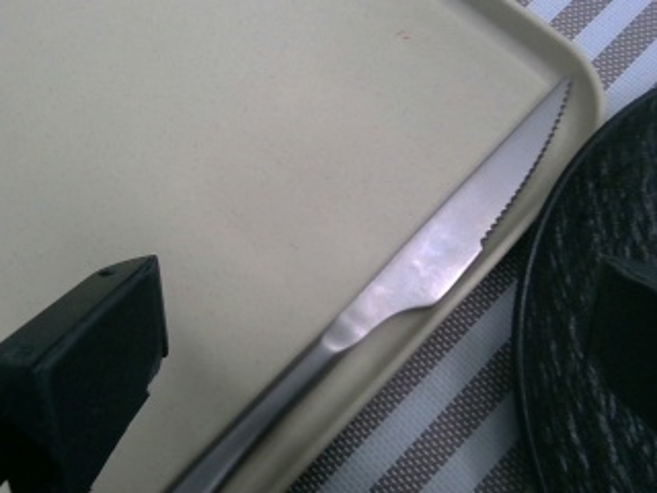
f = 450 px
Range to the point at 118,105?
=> Looks like 177 mm.
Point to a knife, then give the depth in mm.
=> 430,255, 153 mm
